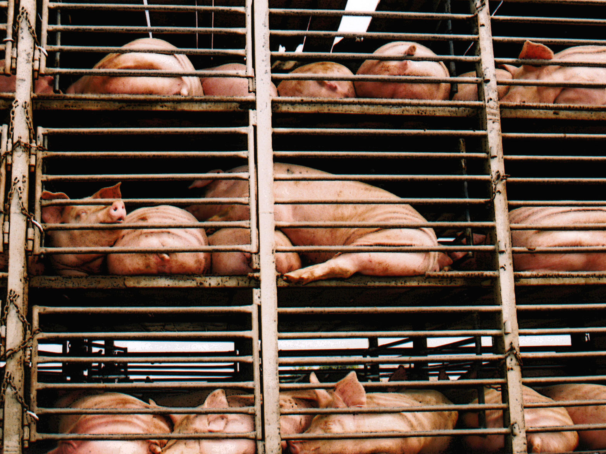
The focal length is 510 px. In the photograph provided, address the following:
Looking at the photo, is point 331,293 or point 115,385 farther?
point 331,293

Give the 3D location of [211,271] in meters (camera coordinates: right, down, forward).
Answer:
(-0.40, 0.19, 2.21)

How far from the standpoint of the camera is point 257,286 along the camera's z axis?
2.02 metres

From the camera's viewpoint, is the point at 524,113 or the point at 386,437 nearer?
the point at 386,437

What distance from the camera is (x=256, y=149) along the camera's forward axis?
217 centimetres

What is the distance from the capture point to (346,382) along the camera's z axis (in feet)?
6.39

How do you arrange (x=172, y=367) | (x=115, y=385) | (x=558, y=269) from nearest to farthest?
(x=115, y=385) → (x=558, y=269) → (x=172, y=367)

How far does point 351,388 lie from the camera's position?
1.96m

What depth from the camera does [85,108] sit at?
217 centimetres

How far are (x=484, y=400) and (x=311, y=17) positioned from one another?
1987mm

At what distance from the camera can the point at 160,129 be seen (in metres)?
2.10

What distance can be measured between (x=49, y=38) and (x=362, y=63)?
1621 mm

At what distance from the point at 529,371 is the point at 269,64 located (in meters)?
2.86

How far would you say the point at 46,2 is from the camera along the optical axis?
215 cm

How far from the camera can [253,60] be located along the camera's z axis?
231 cm

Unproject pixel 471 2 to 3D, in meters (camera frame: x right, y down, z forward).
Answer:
(0.80, -1.06, 2.42)

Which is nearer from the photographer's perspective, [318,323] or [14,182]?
[14,182]

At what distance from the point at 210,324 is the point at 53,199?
147 cm

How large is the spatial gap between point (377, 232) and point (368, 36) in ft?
2.77

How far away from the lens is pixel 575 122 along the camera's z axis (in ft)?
8.04

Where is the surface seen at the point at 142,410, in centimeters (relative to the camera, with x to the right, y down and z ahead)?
(-59, 67, 186)

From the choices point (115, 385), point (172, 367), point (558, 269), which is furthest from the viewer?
point (172, 367)

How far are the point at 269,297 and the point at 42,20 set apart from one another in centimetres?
153
